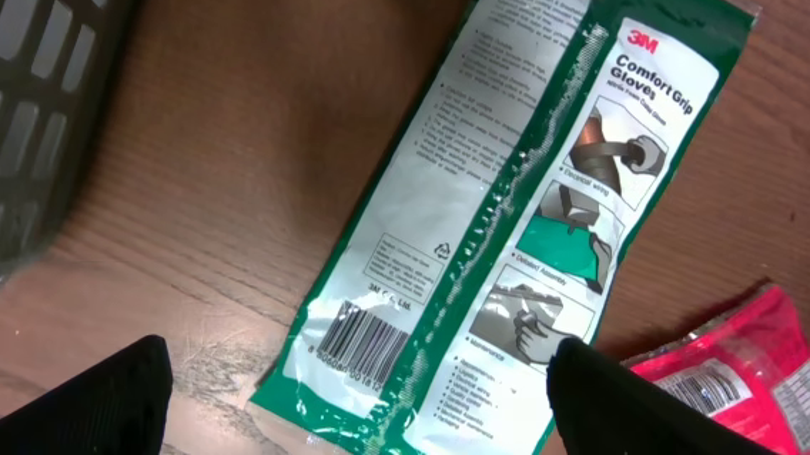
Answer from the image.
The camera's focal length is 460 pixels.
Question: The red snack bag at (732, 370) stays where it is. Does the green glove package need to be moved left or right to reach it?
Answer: right

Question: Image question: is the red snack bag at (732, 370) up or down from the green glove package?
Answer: down

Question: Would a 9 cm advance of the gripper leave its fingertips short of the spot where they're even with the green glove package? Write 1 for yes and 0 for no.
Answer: 1

